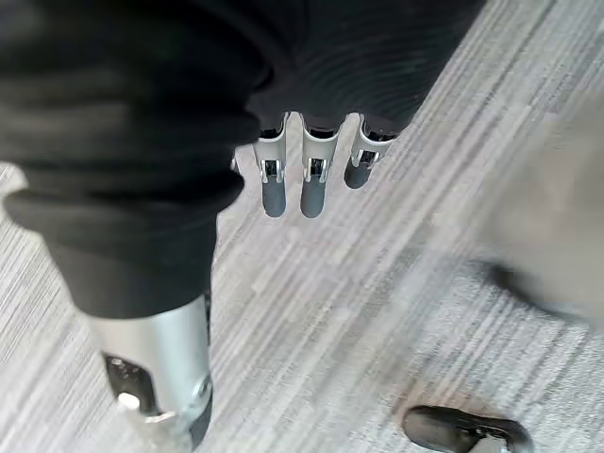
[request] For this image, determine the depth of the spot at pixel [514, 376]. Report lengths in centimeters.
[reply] 45.9 centimeters.
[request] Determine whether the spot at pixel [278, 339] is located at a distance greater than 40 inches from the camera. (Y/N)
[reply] N.
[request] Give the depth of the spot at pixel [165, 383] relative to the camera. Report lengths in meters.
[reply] 0.056 meters.
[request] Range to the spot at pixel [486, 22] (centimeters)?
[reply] 58.2 centimeters.
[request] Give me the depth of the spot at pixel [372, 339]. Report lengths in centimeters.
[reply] 53.5 centimeters.
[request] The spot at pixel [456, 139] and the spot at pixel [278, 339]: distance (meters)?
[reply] 0.531 meters.
